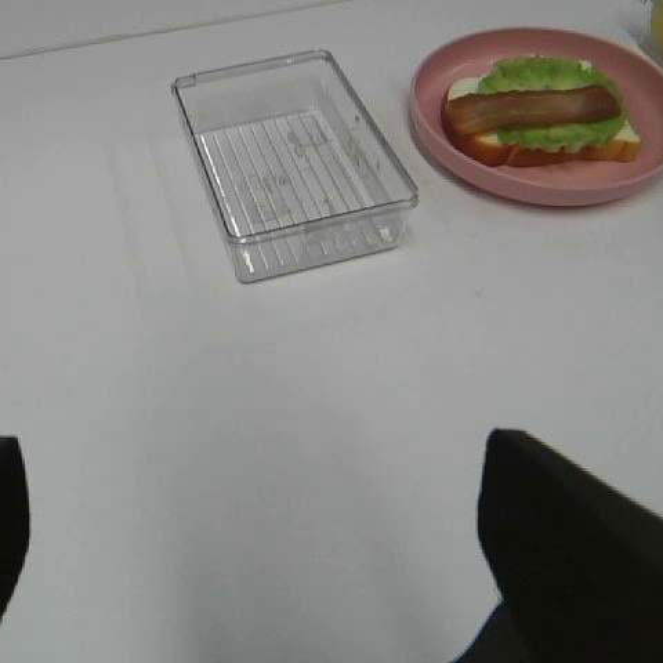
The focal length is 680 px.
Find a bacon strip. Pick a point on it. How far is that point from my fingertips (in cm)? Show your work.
Where the fingertips would meet: pixel (251, 480), depth ~ 12.1 cm
Bacon strip: pixel (473, 113), depth ~ 53.5 cm
Forward = object depth - fingertip depth = 53.5 - 12.1 = 41.4 cm
Right of the fingertips ~ 17.2 cm
Down from the fingertips ~ -17.8 cm
Distance = sqrt(forward**2 + right**2 + down**2) = sqrt(41.4**2 + 17.2**2 + (-17.8)**2) = 48.2 cm
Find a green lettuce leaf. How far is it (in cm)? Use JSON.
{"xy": [532, 72], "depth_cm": 56.3}
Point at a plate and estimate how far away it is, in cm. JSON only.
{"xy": [655, 102], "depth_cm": 55.1}
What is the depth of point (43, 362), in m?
0.434
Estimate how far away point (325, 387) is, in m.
0.416
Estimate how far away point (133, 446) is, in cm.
39.5
